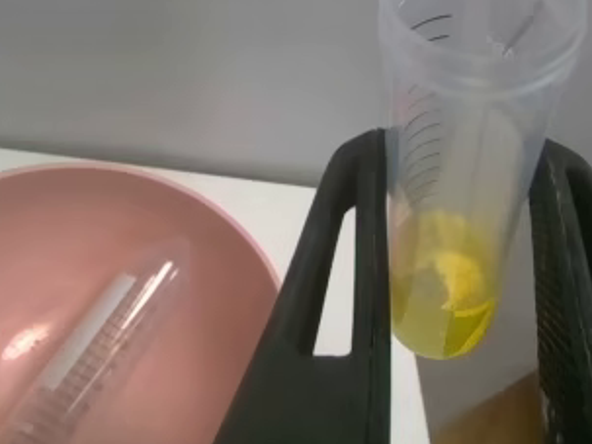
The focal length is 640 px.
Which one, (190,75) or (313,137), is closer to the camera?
(190,75)

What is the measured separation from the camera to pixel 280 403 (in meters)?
0.078

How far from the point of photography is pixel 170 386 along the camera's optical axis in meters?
0.297

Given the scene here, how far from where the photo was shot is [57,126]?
0.342 m

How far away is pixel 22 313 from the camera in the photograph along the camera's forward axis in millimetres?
287

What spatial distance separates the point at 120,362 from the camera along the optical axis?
27.5cm

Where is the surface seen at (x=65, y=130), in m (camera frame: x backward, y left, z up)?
(-0.346, 0.115, 0.048)

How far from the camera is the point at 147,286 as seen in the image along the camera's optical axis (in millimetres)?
284

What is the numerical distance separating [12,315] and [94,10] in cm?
13.1

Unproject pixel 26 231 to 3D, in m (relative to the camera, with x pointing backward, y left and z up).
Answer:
(-0.278, 0.107, -0.003)

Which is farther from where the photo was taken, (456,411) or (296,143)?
(456,411)

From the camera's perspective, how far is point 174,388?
29.7 centimetres

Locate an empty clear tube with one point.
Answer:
(77, 372)

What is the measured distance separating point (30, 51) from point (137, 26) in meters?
0.049

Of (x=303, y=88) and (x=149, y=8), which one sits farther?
(x=303, y=88)

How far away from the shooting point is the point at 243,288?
28.4 cm

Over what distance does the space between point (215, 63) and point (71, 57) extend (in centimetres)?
6.3
